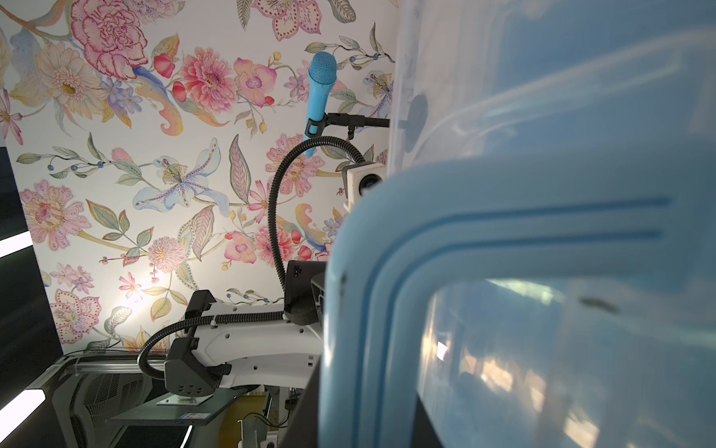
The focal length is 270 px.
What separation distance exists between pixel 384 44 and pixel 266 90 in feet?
0.978

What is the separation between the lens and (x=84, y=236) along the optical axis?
0.706 m

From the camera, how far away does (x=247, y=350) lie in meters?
0.334

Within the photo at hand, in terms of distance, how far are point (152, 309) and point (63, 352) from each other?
291 mm

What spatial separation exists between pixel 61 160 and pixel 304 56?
0.629 m

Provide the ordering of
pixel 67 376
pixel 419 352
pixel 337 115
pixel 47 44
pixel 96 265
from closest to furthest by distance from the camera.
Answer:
pixel 419 352 < pixel 337 115 < pixel 47 44 < pixel 96 265 < pixel 67 376

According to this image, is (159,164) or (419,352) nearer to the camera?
(419,352)

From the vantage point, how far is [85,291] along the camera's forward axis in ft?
2.464

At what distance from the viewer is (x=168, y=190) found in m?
0.693

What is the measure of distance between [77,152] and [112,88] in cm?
17.5

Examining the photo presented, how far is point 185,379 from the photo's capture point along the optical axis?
315mm

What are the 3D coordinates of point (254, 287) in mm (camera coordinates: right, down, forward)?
(-300, 171, 797)

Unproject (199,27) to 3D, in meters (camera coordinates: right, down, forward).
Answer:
(-0.352, -0.410, 0.592)

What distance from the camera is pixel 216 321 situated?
345mm

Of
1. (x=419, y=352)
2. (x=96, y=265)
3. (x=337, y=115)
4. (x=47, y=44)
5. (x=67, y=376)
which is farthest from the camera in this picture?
(x=67, y=376)

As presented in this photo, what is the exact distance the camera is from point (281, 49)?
2.035 ft

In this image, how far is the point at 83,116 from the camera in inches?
24.57

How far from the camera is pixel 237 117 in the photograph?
2.155 feet

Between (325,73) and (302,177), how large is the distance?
0.313 m

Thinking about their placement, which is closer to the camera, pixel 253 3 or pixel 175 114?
pixel 253 3

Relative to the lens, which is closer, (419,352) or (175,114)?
(419,352)

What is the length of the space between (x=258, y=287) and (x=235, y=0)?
66.9 centimetres

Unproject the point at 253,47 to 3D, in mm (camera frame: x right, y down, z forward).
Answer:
(-240, -380, 614)
